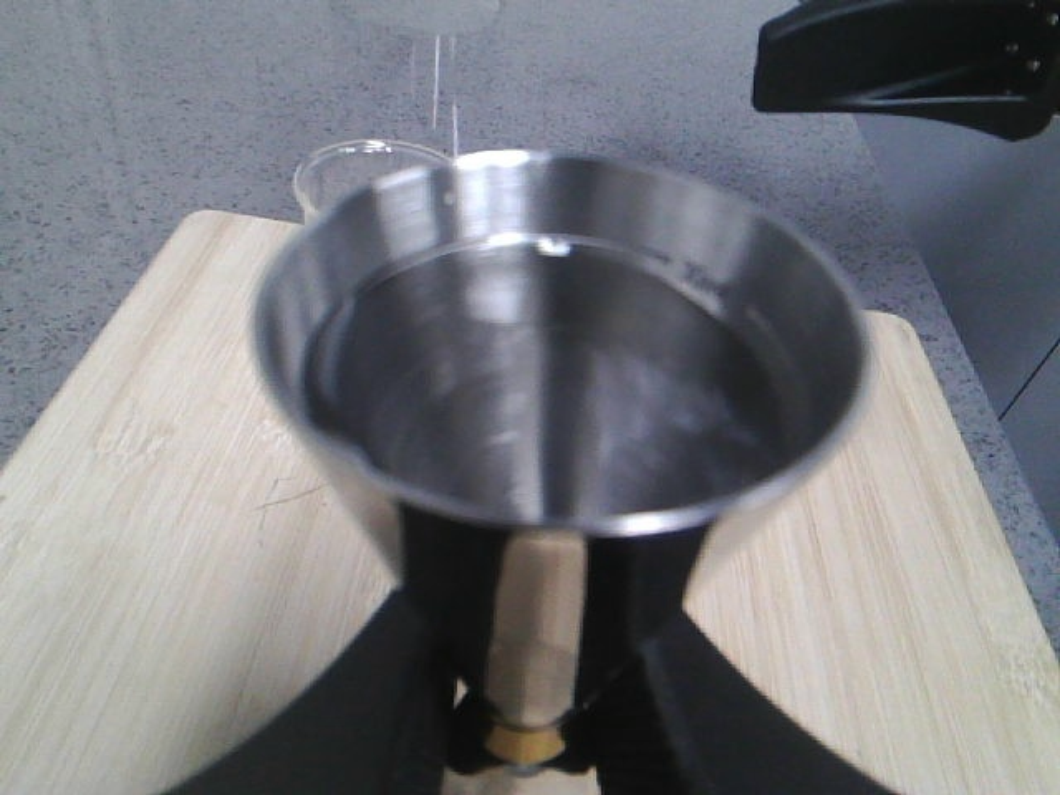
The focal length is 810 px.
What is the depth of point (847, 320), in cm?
7.6
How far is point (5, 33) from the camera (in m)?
0.428
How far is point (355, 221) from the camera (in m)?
0.085
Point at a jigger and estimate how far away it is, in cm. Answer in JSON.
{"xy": [557, 371], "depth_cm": 10.1}
